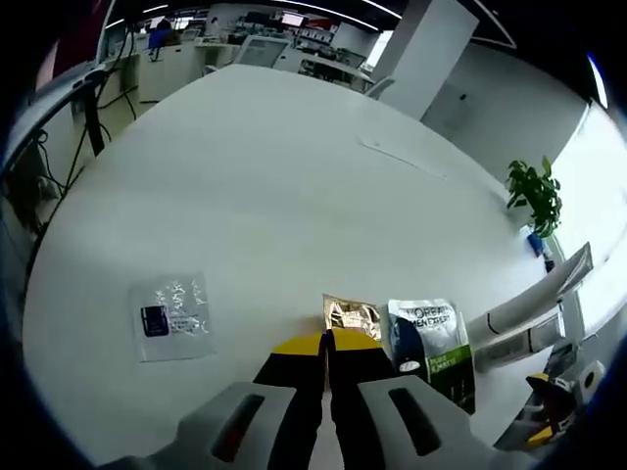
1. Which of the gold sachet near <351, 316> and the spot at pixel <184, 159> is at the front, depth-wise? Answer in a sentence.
Comparing how far the gold sachet near <351, 316> and the spot at pixel <184, 159> are from the camera, the nearer is the gold sachet near <351, 316>.
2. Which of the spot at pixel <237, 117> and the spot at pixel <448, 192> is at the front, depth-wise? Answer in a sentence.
Comparing how far the spot at pixel <237, 117> and the spot at pixel <448, 192> are from the camera, the nearer is the spot at pixel <237, 117>.
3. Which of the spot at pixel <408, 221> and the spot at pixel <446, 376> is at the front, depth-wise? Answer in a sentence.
Comparing how far the spot at pixel <408, 221> and the spot at pixel <446, 376> are from the camera, the nearer is the spot at pixel <446, 376>.
